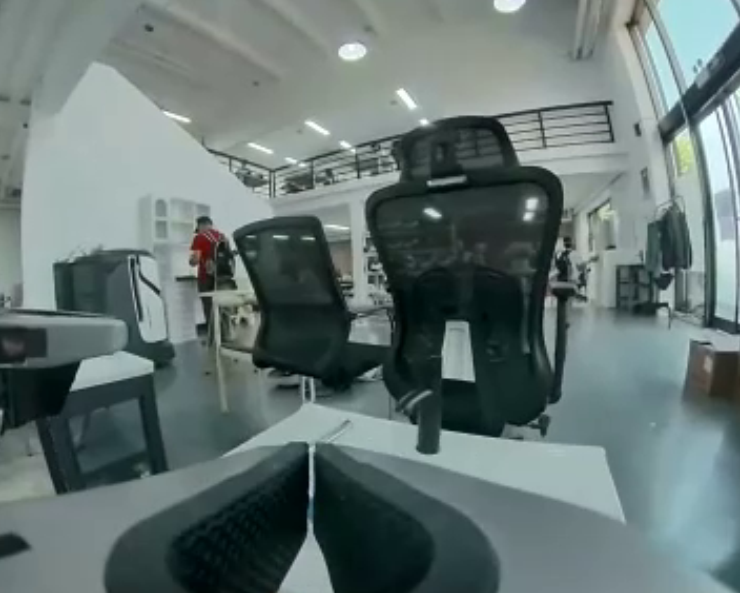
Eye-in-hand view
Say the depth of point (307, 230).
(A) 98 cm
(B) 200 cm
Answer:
(A)
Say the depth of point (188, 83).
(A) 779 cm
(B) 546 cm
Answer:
(B)
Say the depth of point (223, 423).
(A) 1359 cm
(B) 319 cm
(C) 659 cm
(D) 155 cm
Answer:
(D)
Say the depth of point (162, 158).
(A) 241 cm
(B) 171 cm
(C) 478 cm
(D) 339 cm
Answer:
(D)
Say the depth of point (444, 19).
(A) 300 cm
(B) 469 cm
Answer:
(B)
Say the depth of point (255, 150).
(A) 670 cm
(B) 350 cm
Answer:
(A)
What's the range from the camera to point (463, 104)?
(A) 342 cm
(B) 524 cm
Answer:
(B)
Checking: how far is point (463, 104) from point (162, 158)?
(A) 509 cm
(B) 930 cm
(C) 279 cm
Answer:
(A)
